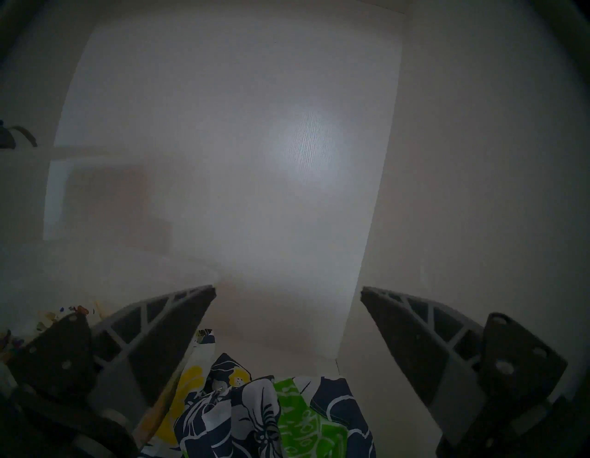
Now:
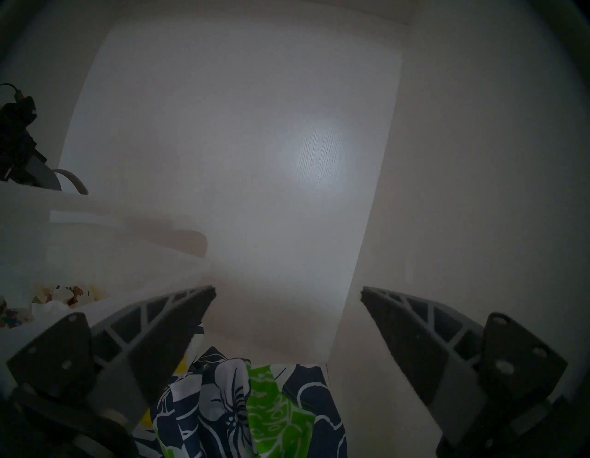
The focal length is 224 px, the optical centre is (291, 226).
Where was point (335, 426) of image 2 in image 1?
[365, 435]
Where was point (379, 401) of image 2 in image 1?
[396, 400]
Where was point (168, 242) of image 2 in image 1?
[168, 248]
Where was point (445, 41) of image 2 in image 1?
[451, 37]
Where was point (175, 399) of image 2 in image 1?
[209, 428]
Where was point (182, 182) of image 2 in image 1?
[179, 185]
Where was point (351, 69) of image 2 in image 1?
[350, 62]
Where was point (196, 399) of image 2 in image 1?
[229, 426]
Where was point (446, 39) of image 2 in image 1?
[452, 35]
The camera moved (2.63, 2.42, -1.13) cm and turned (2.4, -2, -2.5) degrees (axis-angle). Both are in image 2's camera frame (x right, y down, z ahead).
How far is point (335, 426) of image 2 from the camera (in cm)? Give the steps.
In image 1: (365, 435)
Lens distortion: too large to triangulate
Depth by eye ≈ 17.2 cm
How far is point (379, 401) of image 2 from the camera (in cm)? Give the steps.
In image 1: (396, 400)
Lens distortion: too large to triangulate
Depth by eye ≈ 26.8 cm
